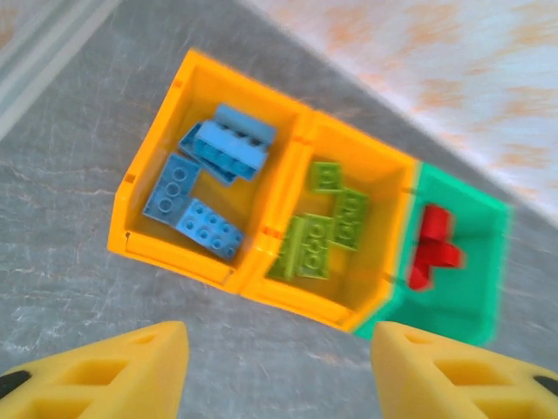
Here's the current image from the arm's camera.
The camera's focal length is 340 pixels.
If the wrist camera rolled 180 degrees about its lens axis, on which side of the lime green brick at x=351, y=202 would the blue brick at x=167, y=202 appear, left or right? Format: JSON
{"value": "right"}
If the arm must stay on the far side of the lime green brick at x=351, y=202 from the blue brick at x=167, y=202, which side of the lime green brick at x=351, y=202 should it be on, right or left? Format: JSON
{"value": "right"}
